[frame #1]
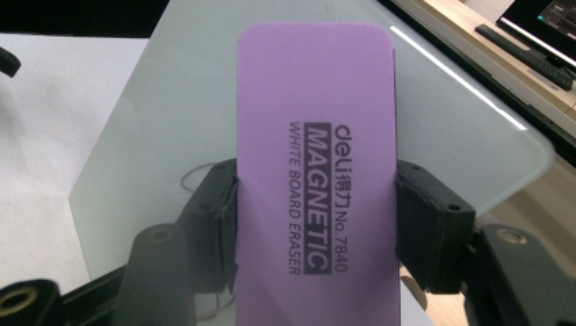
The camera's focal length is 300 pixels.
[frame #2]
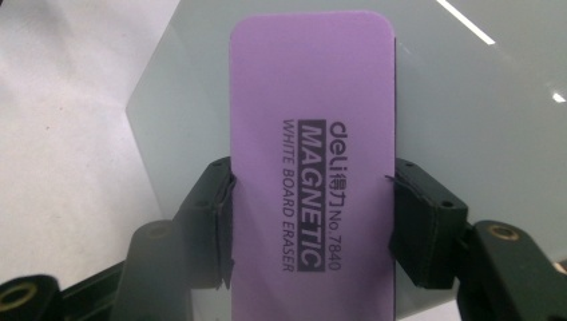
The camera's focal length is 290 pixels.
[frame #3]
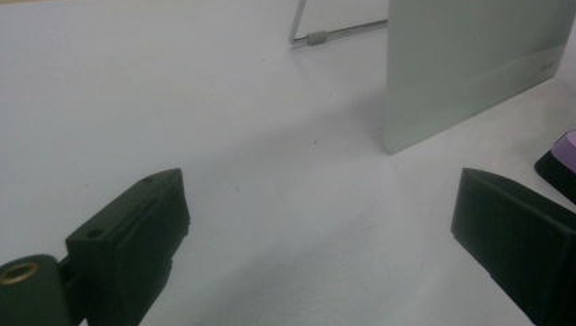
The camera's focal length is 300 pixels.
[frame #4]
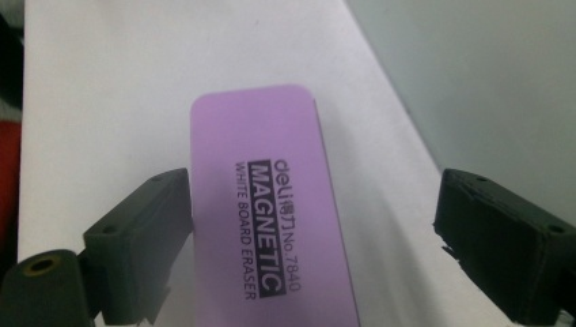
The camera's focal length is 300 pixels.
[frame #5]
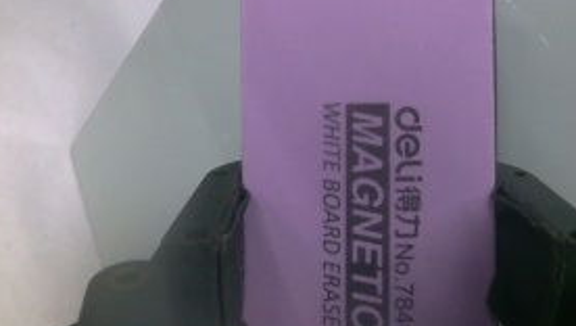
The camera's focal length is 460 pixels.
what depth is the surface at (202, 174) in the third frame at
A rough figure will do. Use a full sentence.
The image puts the surface at (202, 174) in the third frame at a depth of 0.17 meters.
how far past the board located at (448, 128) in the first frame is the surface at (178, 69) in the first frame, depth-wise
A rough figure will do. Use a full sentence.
Measured from the camera, the surface at (178, 69) in the first frame sits behind the board located at (448, 128) in the first frame by 0.07 meters.
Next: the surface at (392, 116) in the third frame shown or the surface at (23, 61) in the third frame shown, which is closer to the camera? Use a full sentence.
Comparing the surface at (392, 116) in the third frame shown and the surface at (23, 61) in the third frame shown, the smaller distance from the camera belongs to the surface at (392, 116) in the third frame shown.
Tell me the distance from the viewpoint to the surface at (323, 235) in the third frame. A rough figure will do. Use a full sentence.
The range from the camera to the surface at (323, 235) in the third frame is 0.15 meters.
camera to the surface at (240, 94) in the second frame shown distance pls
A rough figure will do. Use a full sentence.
The surface at (240, 94) in the second frame shown has a depth from the camera of 0.09 meters.
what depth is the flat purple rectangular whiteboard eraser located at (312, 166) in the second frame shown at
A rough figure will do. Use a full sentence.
As far as I can tell, the flat purple rectangular whiteboard eraser located at (312, 166) in the second frame shown is 0.09 meters from the camera.
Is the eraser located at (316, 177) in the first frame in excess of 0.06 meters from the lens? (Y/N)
Y
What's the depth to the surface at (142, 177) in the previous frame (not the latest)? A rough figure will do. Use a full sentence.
The distance between the camera and the surface at (142, 177) in the previous frame (not the latest) comes out to 0.14 meters.
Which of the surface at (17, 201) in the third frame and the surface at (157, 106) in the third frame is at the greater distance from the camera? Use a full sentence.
In terms of distance to the camera, between the surface at (17, 201) in the third frame and the surface at (157, 106) in the third frame the larger belongs to the surface at (157, 106) in the third frame.
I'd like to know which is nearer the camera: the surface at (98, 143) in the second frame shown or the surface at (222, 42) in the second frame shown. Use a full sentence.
Between the surface at (98, 143) in the second frame shown and the surface at (222, 42) in the second frame shown, the one more in the foreground is the surface at (222, 42) in the second frame shown.
